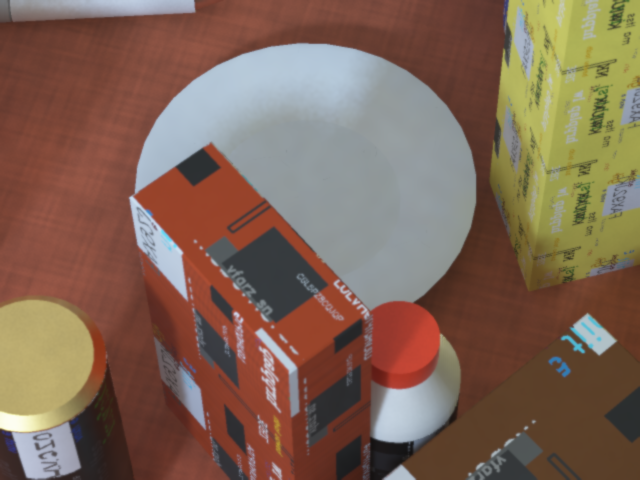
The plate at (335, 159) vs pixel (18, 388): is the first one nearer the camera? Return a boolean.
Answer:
False
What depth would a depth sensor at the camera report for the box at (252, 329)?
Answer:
711 mm.
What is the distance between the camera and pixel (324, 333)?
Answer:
710 mm.
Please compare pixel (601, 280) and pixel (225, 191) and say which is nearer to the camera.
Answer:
Pixel (225, 191).
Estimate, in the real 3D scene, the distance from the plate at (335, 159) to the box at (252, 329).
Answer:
236 mm.
